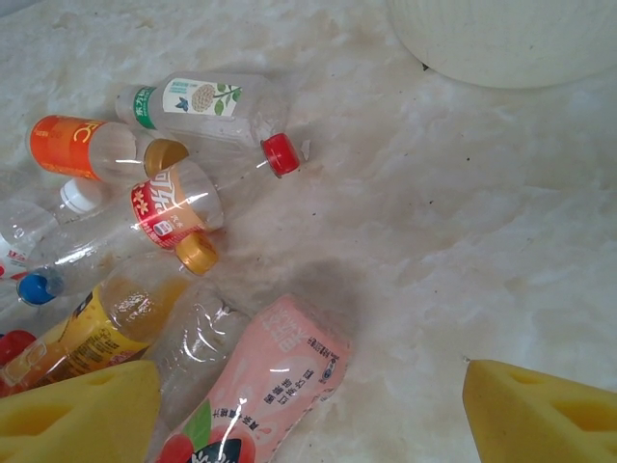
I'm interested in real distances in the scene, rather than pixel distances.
A straight line from the spot at pixel <83, 22> to the spot at pixel <376, 135> would be 0.442 metres long.
A straight line from the spot at pixel <464, 440> to the spot at pixel <247, 299> would be 0.177 metres long.
A straight line from the spot at pixel <15, 309> to the spot at pixel <498, 334> would be 0.448 metres long.
